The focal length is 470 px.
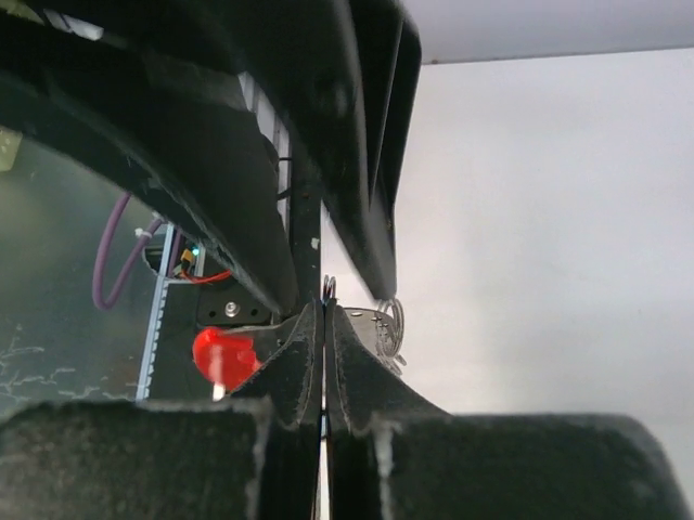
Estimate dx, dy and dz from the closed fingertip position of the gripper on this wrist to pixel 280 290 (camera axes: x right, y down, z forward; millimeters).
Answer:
(-14, -7, 2)

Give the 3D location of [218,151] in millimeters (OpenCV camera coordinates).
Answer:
(-36, -30, 128)

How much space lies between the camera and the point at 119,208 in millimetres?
501

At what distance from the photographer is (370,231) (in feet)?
0.398

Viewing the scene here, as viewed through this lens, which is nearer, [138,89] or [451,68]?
[138,89]

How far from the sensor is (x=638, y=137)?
20.78 inches

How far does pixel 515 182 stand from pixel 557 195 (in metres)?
0.044

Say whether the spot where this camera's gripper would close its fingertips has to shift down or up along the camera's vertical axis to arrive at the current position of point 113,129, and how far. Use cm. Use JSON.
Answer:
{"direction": "up", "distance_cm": 4.4}

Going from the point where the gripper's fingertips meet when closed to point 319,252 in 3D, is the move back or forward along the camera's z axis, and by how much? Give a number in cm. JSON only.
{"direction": "forward", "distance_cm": 32.6}

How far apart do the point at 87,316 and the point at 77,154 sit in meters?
0.406

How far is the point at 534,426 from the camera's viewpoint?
0.108ft

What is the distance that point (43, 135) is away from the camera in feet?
0.304

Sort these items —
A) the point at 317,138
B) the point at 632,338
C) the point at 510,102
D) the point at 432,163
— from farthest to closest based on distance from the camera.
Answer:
the point at 510,102, the point at 432,163, the point at 632,338, the point at 317,138

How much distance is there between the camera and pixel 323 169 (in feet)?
0.338

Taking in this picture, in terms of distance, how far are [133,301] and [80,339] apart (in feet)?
0.194

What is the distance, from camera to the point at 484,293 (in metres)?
0.446

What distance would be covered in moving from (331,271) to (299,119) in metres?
0.375

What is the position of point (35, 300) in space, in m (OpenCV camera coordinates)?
(-0.315, 0.041, 0.457)

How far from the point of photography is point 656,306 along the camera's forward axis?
17.02 inches

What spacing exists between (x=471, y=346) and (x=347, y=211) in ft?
1.114

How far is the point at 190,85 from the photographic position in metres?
0.121

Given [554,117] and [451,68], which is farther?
[451,68]

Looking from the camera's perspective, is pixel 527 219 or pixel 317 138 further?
pixel 527 219

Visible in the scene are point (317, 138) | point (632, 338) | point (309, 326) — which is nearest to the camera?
point (317, 138)

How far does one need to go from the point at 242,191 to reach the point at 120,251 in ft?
1.322

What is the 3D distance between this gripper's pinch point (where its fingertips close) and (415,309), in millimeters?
302

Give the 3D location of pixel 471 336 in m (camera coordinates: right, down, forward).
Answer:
(0.112, 0.069, 0.426)
